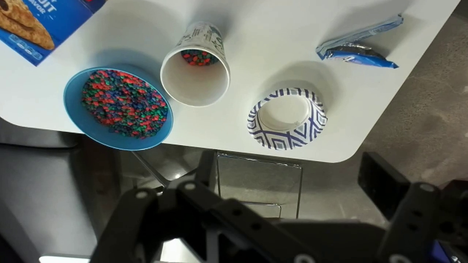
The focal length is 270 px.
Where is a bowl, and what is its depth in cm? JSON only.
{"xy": [93, 130], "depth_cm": 49.0}
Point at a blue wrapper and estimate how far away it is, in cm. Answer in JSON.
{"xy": [360, 58], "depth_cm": 41.0}
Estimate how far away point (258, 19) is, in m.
0.414
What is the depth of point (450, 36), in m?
1.238
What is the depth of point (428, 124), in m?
1.586
